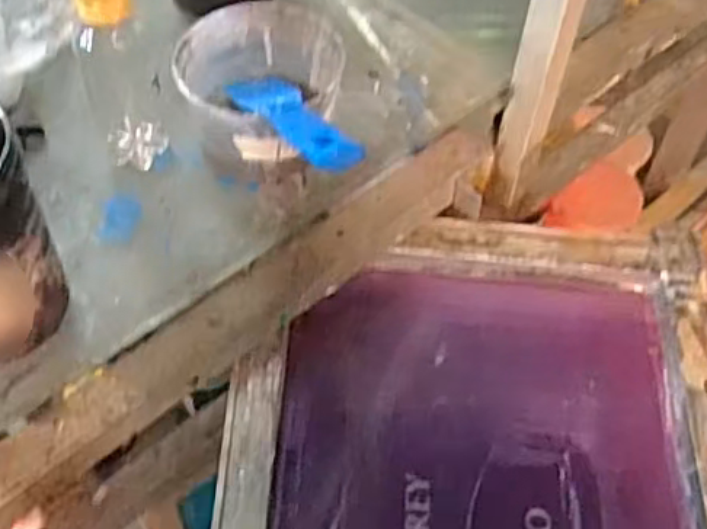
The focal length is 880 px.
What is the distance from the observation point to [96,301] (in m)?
0.615

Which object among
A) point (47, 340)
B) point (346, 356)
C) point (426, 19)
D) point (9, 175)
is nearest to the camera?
point (9, 175)

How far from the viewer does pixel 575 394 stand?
2.392 feet

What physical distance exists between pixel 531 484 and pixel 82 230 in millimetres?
397

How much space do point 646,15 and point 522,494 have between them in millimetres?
459

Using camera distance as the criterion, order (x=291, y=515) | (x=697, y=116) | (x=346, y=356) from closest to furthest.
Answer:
1. (x=291, y=515)
2. (x=346, y=356)
3. (x=697, y=116)

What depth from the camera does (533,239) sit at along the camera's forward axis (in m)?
0.788

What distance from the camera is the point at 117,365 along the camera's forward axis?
0.634 m

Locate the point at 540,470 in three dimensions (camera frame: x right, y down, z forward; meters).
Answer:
(0.144, 0.160, 0.696)

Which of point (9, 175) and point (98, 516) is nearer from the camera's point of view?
point (9, 175)

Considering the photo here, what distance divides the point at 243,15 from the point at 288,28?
3.8cm

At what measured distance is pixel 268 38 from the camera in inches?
27.82

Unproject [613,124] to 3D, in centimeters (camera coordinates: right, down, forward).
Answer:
(25.6, -13.9, 90.0)

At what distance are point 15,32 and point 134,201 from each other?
0.202 metres

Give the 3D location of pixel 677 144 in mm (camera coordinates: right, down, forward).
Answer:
(436, -162, 1238)

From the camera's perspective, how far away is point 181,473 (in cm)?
65.8

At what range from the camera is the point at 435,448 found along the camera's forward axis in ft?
2.293

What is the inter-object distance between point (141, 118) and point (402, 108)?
215mm

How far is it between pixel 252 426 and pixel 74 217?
21.1cm

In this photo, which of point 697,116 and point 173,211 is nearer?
point 173,211

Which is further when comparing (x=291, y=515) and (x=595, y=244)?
(x=595, y=244)

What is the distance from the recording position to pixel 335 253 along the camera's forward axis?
0.712 m

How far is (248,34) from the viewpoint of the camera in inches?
27.71
